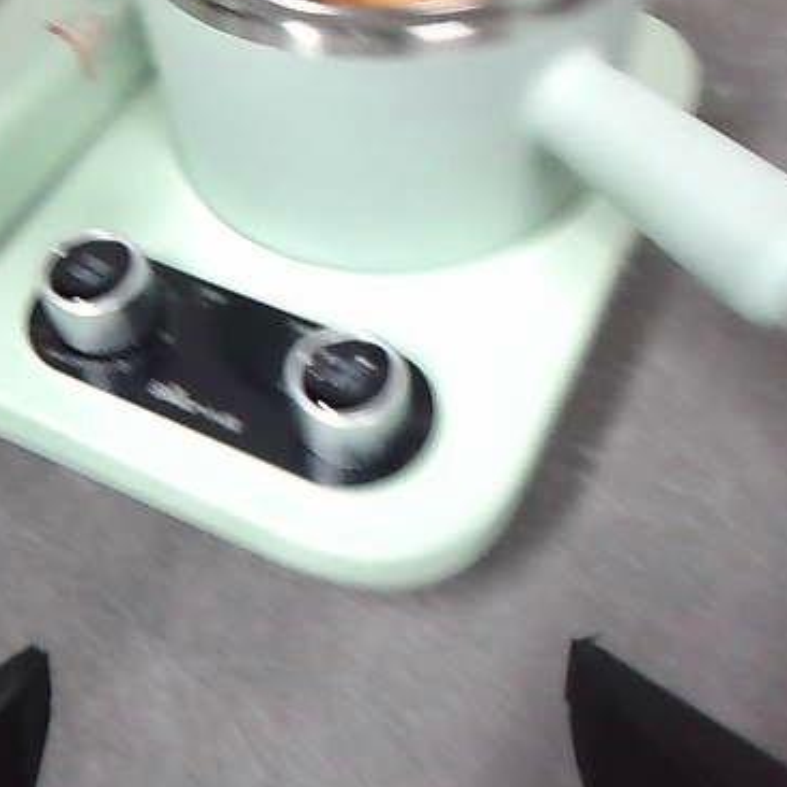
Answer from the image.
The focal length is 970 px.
wrist image vertical delta from the gripper's centerline to the steamer at (351, 136)	Up: 2 inches
the steamer at (351, 136) L/R of the jaws	Right
